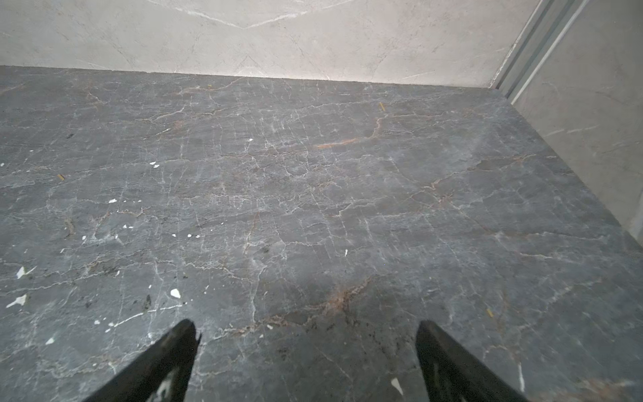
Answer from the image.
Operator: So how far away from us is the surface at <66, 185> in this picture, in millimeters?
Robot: 232 millimeters
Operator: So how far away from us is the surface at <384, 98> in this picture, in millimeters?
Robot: 344 millimeters
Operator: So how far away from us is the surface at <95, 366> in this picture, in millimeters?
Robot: 142 millimeters
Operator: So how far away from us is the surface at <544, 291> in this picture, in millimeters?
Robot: 173 millimeters
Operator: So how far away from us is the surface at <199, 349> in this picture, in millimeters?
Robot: 92 millimeters
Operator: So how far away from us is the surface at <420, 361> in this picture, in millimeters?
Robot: 81 millimeters
